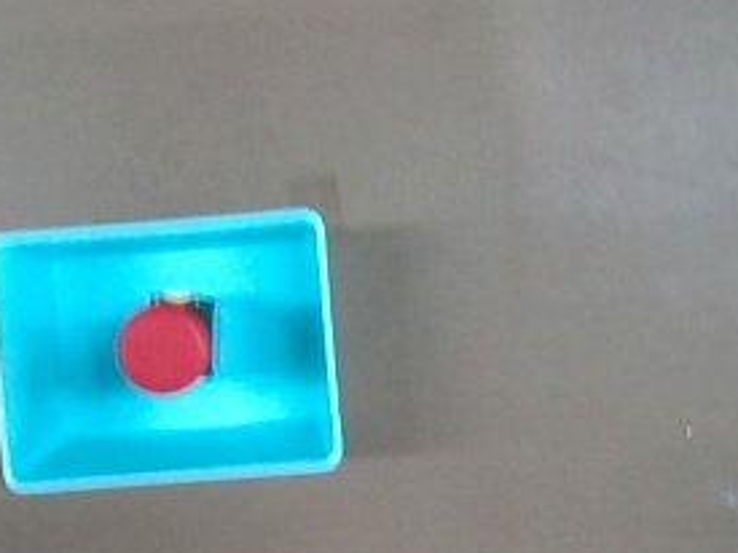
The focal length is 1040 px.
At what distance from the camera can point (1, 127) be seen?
49.6 cm

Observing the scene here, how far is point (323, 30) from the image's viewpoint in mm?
500

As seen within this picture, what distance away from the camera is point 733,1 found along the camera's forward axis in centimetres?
50.7

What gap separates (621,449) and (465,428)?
3.00 inches

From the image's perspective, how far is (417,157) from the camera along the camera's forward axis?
19.84 inches

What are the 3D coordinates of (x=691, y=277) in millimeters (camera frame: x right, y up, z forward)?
(155, 0, 511)

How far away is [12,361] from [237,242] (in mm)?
117

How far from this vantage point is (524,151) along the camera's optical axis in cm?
50.6

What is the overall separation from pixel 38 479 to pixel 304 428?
4.79 inches

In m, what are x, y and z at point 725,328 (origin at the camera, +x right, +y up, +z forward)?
(0.172, -0.025, 0.512)

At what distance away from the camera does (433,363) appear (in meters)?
0.51

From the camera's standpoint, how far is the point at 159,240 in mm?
467

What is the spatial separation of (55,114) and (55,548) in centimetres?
21.3

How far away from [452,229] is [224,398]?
138mm

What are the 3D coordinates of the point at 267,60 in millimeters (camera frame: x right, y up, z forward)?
(-50, 105, 500)

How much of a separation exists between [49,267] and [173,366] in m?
0.11

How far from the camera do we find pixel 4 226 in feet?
1.63

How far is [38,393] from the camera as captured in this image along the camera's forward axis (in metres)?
0.47
